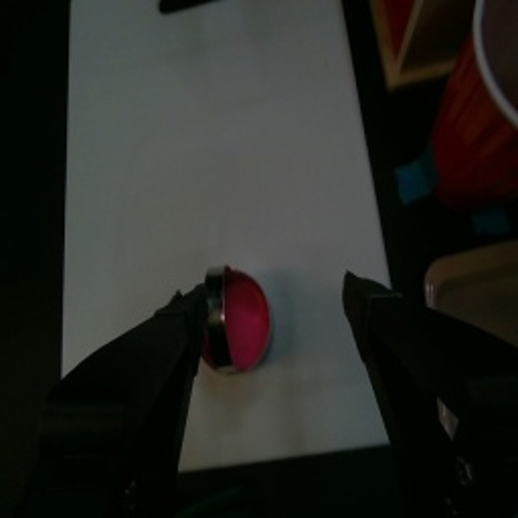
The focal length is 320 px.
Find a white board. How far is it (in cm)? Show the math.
Pixel: (205, 144)
Opposite edges: (65, 235), (381, 235)
Span in pixels = 381 − 65 = 316 px
Real span ≈ 27.7 cm
Distance = focal length × real span / span in pixels = 320 × 27.7 / 316 = 28.1 cm
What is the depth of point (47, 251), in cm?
29.2
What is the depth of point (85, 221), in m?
0.29
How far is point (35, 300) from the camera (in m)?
0.28
